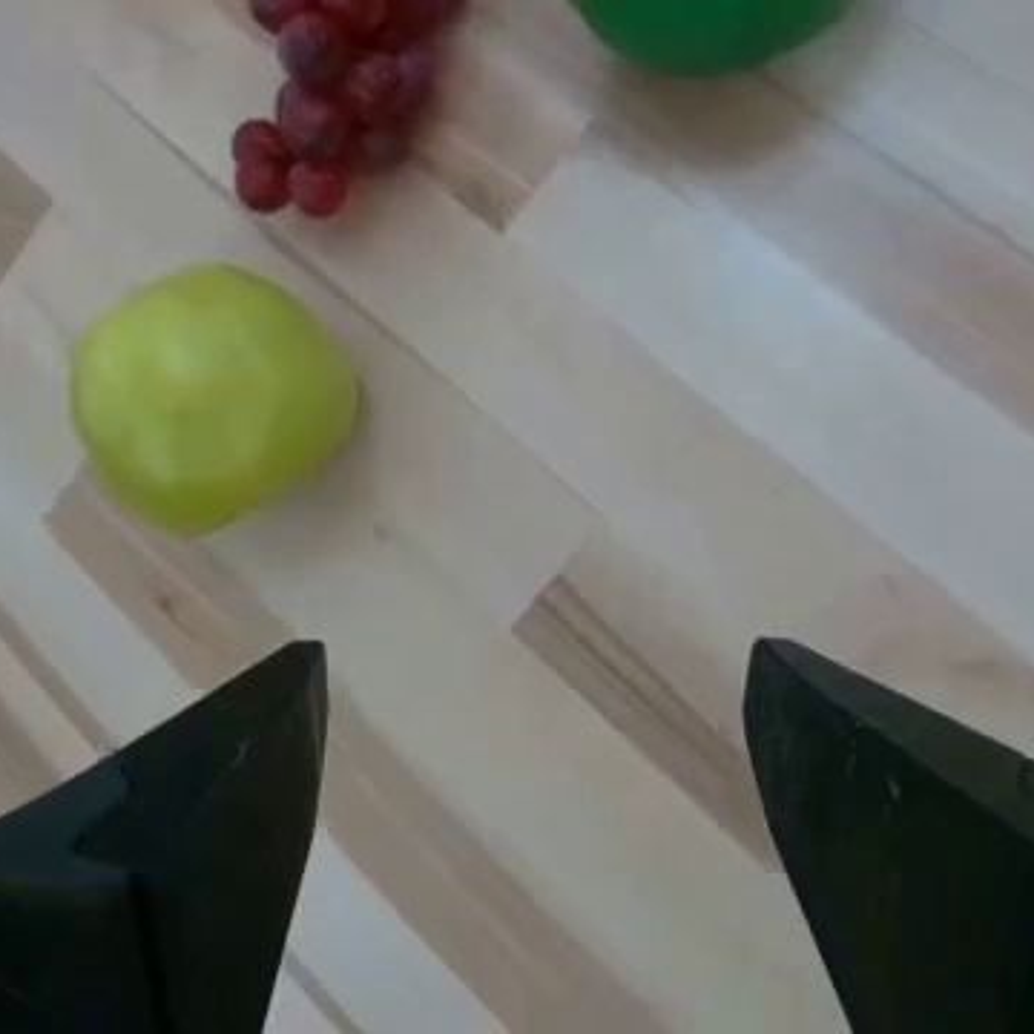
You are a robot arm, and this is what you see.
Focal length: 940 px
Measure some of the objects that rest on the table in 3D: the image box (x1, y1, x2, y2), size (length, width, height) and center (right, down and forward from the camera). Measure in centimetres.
1. green apple: [72, 264, 359, 534]; [6.7, 6.2, 6.9]; [-7.8, -3.1, 26.9] cm

